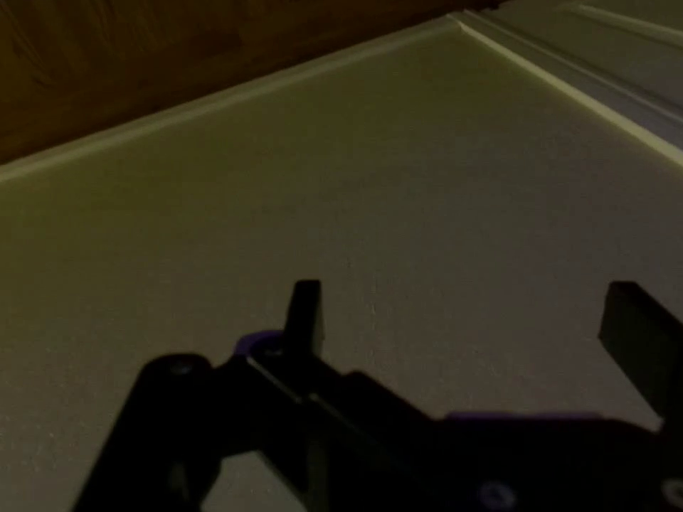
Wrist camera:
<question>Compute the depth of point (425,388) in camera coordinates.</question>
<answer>14.9in</answer>
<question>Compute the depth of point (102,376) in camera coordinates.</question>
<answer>20.6in</answer>
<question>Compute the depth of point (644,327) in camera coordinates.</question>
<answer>5.2in</answer>
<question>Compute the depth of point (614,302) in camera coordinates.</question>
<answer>6.0in</answer>
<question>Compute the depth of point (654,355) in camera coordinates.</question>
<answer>5.1in</answer>
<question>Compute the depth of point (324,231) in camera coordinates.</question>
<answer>24.6in</answer>
